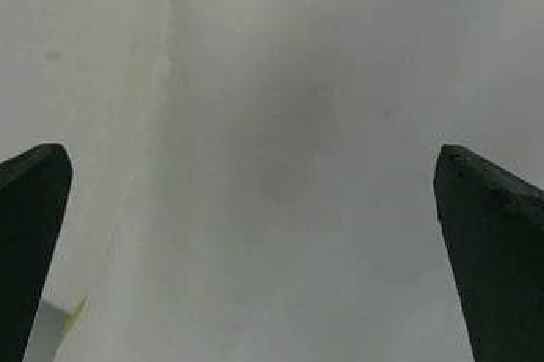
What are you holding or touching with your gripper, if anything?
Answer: Nothing that can be seen.
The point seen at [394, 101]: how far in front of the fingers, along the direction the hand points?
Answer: approximately 114 mm
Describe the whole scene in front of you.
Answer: A pale grey-white surface fills most of the view, with soft shading and a lighter, slightly cream area on the left. Two dark gripper fingers come in from the left and right edges. A small yellowish patch shows near the lower left, beside a grey area.
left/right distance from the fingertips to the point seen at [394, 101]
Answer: right: 69 mm
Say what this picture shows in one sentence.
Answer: It shows two dark, open gripper fingers in front of a blurry, mostly plain whitish-grey surface.
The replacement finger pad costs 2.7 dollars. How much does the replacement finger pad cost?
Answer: The replacement finger pad costs 2.7 dollars.
